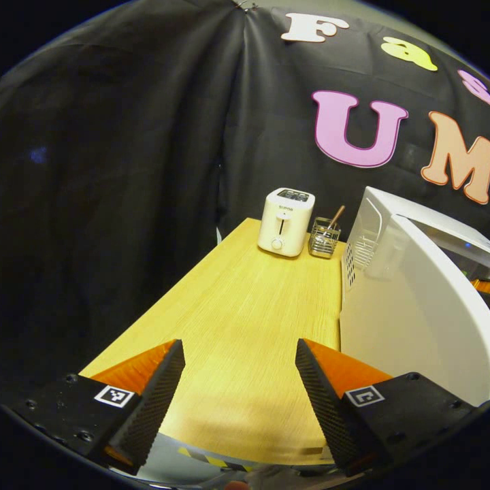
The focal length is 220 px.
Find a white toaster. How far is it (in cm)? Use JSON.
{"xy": [288, 206], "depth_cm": 50.5}
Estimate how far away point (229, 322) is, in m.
0.345
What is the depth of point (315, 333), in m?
0.341
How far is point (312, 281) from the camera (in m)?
0.491
